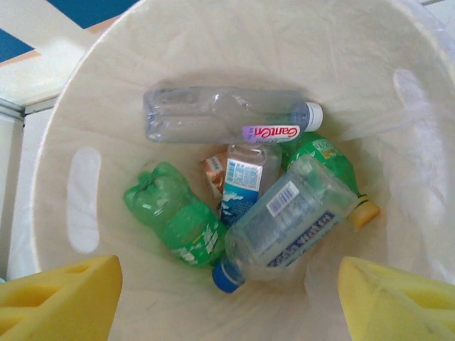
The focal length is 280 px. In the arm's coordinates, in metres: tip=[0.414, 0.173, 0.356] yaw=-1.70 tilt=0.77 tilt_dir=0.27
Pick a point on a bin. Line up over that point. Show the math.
Bin: pixel (85, 106)
Where the gripper would land: (295, 249)
Offset right in the image ≈ -0.146 m
Offset up in the image ≈ 0.111 m
Image right, in the arm's axes = (cos(yaw), sin(yaw)) = (cos(-1.70), sin(-1.70)) = (-0.129, -0.992)
Image up, in the arm's axes = (-sin(yaw), cos(yaw)) = (0.992, -0.129)
Move = offset right · image right + offset up · image up = -0.146 · (-0.129, -0.992) + 0.111 · (0.992, -0.129) = (0.129, 0.131) m
New position = tip + move = (0.414, 0.173) + (0.129, 0.131) = (0.543, 0.304) m
Distance to move = √(0.129² + 0.131²) = 0.184 m
Lined up to begin with (within 0.02 m)? 0.184 ≥ 0.02, so no
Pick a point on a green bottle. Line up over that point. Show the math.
Green bottle: pixel (174, 216)
Where the gripper would land: (295, 249)
Offset right in the image ≈ -0.111 m
Offset up in the image ≈ 0.029 m
Image right, in the arm's axes = (cos(yaw), sin(yaw)) = (cos(-1.70), sin(-1.70)) = (-0.129, -0.992)
Image up, in the arm's axes = (-sin(yaw), cos(yaw)) = (0.992, -0.129)
Move = offset right · image right + offset up · image up = -0.111 · (-0.129, -0.992) + 0.029 · (0.992, -0.129) = (0.043, 0.106) m
New position = tip + move = (0.414, 0.173) + (0.043, 0.106) = (0.457, 0.279) m
Distance to move = √(0.043² + 0.106²) = 0.114 m
Lined up to begin with (within 0.02 m)? 0.114 ≥ 0.02, so no
